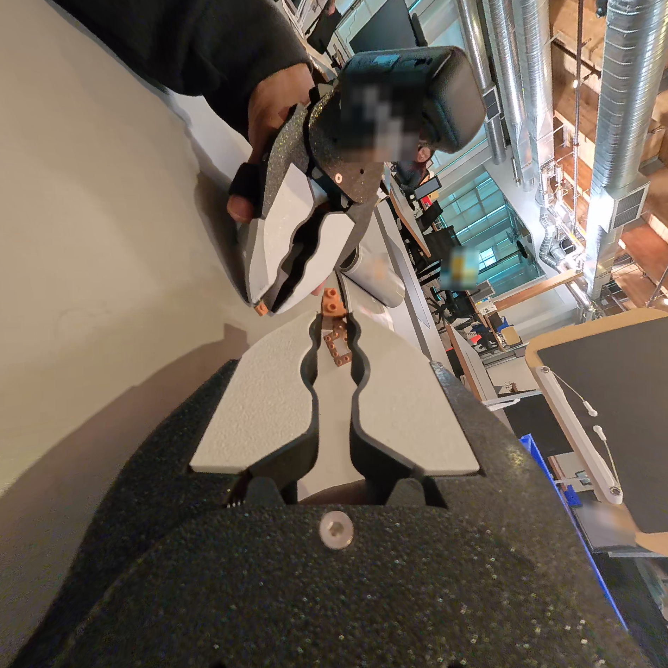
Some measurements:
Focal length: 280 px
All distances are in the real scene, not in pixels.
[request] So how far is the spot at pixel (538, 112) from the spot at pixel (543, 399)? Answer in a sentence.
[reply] As the crow flies, the spot at pixel (538, 112) to the spot at pixel (543, 399) is 490.0 centimetres.
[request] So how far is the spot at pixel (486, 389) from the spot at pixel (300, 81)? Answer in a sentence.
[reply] As the crow flies, the spot at pixel (486, 389) to the spot at pixel (300, 81) is 202.0 centimetres.
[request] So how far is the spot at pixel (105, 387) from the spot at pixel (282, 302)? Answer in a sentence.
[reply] As the crow flies, the spot at pixel (105, 387) to the spot at pixel (282, 302) is 11.8 centimetres.
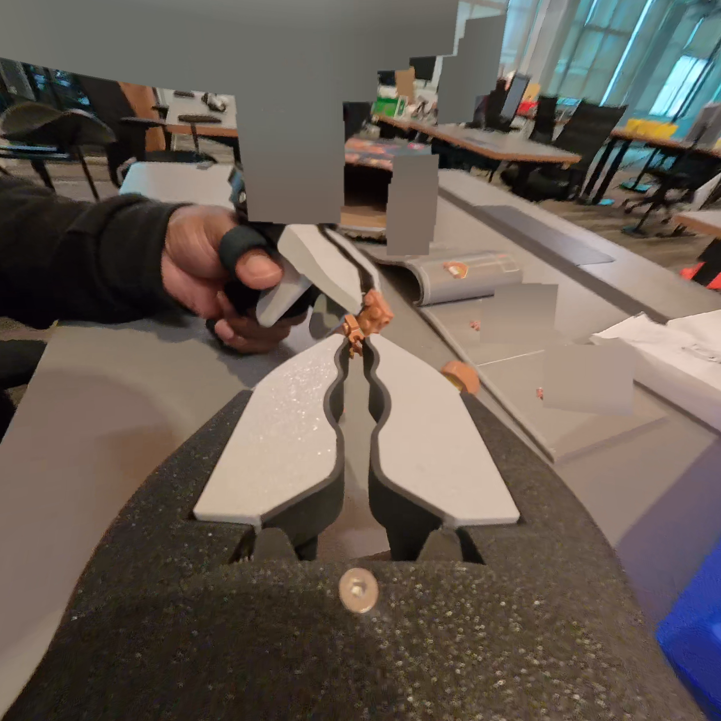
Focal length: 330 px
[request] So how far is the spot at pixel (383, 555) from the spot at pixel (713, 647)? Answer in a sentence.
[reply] As the crow flies, the spot at pixel (383, 555) to the spot at pixel (713, 647) is 12.3 centimetres.
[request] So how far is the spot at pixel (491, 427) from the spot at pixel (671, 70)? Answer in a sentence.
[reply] As the crow flies, the spot at pixel (491, 427) to the spot at pixel (671, 70) is 794.1 centimetres.
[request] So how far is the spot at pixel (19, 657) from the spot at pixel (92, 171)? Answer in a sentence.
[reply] As the crow flies, the spot at pixel (19, 657) to the spot at pixel (92, 171) is 400.5 centimetres.
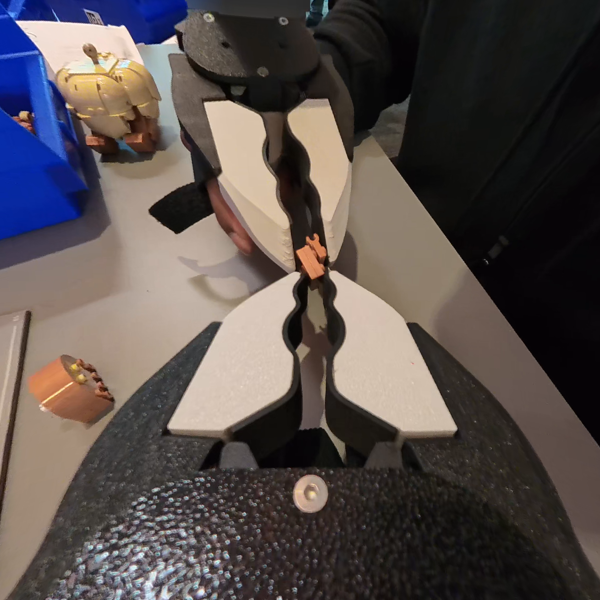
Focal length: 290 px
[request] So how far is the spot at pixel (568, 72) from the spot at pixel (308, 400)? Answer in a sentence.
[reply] As the crow flies, the spot at pixel (568, 72) to the spot at pixel (308, 400) is 22.6 centimetres.
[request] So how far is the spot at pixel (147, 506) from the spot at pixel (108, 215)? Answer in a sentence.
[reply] As the crow flies, the spot at pixel (147, 506) to the spot at pixel (108, 215) is 27.1 centimetres.
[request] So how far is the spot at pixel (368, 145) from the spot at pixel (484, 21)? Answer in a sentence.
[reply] As the crow flies, the spot at pixel (368, 145) to the spot at pixel (484, 21) is 14.4 centimetres.
